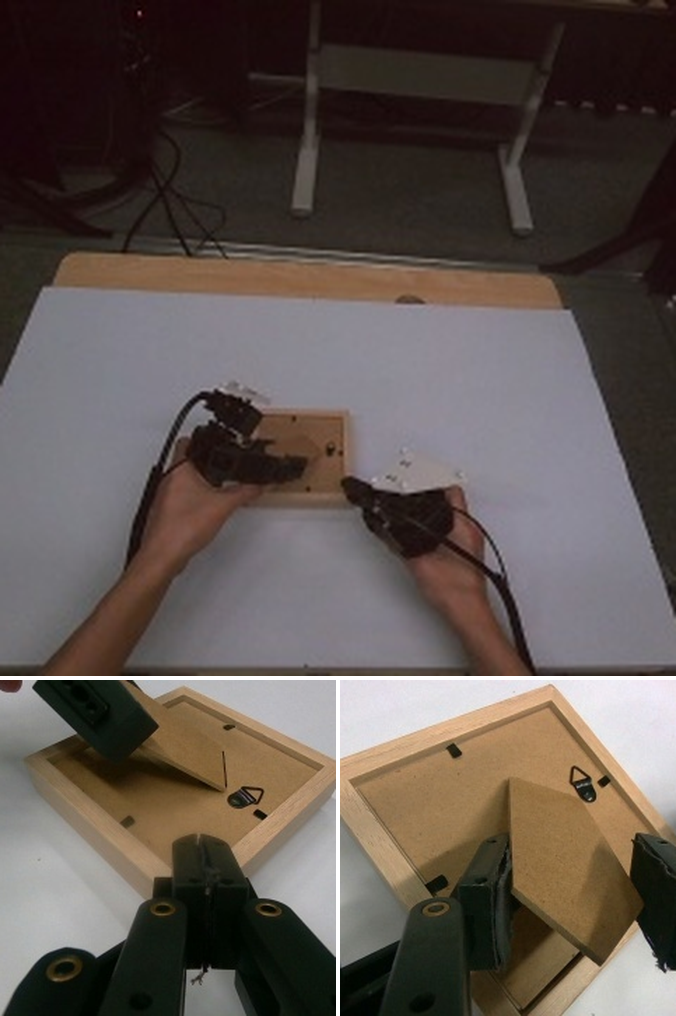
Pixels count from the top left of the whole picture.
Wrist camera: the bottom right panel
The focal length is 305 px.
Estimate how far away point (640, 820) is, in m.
0.15
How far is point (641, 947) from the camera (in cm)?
16.0
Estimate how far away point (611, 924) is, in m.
0.07
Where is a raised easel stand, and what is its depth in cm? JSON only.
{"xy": [567, 869], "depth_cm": 8.4}
